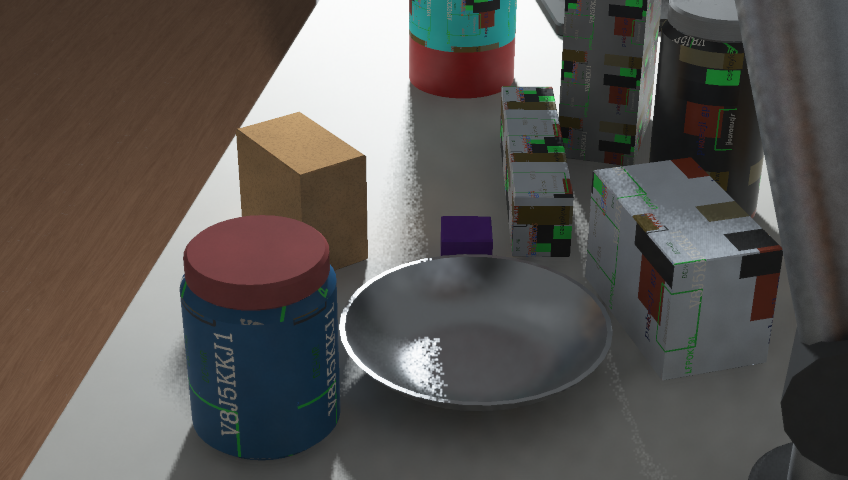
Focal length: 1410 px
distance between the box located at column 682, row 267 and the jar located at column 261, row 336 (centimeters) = 24
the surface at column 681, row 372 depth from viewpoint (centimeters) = 81
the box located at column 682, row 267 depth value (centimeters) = 77
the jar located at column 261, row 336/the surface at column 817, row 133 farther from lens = jar located at column 261, row 336
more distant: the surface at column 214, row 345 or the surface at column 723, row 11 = surface at column 723, row 11
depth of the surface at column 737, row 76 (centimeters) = 89
